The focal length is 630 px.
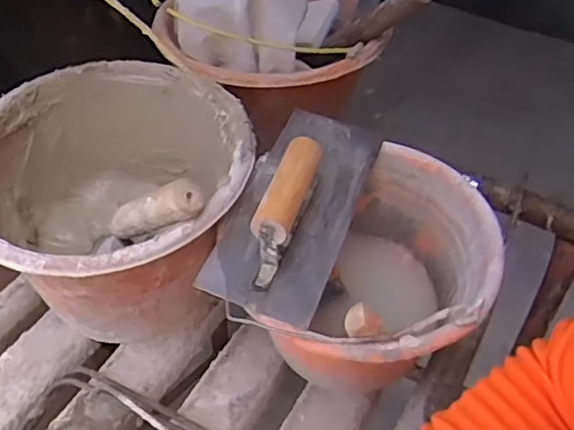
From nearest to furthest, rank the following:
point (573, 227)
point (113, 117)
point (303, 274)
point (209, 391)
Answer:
point (303, 274), point (209, 391), point (113, 117), point (573, 227)

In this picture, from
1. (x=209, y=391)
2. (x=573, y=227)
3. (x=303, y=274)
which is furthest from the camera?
(x=573, y=227)

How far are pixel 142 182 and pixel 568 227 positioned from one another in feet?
1.738

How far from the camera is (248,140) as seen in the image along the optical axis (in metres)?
0.600

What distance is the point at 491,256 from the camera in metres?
0.543

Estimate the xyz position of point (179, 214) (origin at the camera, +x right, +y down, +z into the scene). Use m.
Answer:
(-0.087, 0.000, 0.509)

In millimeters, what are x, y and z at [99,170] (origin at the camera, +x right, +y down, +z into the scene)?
(-216, -52, 725)

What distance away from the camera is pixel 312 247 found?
0.543 metres

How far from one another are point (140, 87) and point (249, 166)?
19.4 centimetres

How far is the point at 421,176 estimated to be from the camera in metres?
0.630

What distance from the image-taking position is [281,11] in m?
0.656

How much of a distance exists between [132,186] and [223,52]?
0.192 metres

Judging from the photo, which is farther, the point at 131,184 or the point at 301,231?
the point at 131,184

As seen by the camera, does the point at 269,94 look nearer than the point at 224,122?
No

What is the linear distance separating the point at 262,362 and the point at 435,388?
0.179 metres

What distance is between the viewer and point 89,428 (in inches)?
23.39

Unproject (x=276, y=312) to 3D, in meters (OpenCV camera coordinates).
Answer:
(-0.008, 0.077, 0.500)

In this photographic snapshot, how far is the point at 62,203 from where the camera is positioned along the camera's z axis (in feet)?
2.307

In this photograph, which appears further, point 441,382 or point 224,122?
point 441,382

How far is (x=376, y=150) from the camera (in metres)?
0.623

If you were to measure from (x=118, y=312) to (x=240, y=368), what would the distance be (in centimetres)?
14.0

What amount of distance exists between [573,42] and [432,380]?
2.223 meters

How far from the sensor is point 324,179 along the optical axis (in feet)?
1.949
